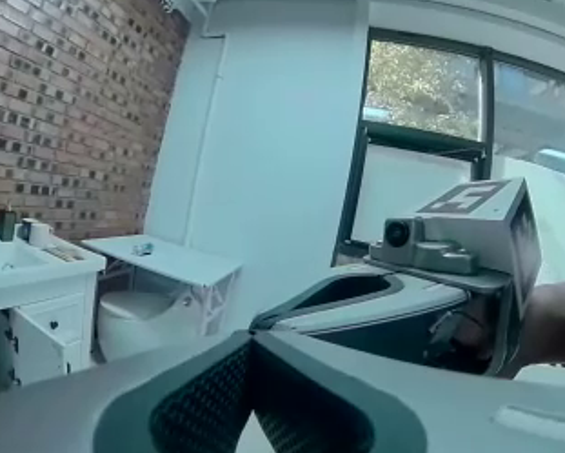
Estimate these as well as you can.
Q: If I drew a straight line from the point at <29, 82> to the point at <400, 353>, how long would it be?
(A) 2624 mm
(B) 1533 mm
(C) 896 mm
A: B
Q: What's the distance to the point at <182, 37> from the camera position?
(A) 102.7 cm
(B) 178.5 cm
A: B
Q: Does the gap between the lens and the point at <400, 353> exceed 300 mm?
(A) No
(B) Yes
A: A
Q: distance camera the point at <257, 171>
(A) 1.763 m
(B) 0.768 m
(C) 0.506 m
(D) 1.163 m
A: A
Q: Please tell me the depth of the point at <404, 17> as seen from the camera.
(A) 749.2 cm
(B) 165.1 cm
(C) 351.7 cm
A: B
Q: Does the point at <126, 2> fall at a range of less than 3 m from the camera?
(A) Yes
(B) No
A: A
